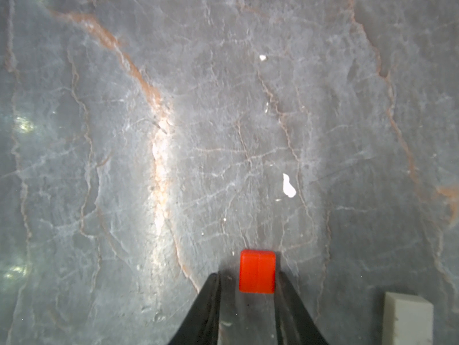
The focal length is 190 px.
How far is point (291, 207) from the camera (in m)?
0.099
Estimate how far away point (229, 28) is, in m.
0.103
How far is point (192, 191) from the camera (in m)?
0.100
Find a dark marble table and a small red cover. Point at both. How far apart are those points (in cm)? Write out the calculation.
Dark marble table: pixel (246, 134), depth: about 10.1 cm
Small red cover: pixel (258, 270), depth: about 9.2 cm
Difference in the image plane: about 6.2 cm
Depth difference = 10.1 - 9.2 = 0.9 cm
Total distance = sqrt(difference in the image plane^2 + depth difference^2) = sqrt(6.2^2 + 0.9^2) = 6.3 cm
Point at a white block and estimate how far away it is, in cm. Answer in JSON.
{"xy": [408, 318], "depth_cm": 8.9}
